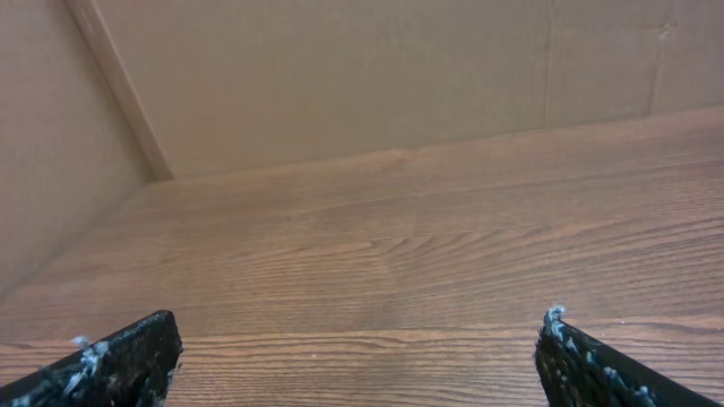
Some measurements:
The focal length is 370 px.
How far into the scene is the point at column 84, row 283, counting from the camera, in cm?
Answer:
Approx. 46 cm.
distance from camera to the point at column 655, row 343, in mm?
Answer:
Approx. 248 mm.
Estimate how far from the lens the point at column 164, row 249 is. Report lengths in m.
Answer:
Approx. 0.50 m.
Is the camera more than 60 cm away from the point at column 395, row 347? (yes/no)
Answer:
No.
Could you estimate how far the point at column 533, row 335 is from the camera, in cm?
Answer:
Approx. 27 cm.
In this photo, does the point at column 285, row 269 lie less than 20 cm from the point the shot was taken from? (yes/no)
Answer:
No.
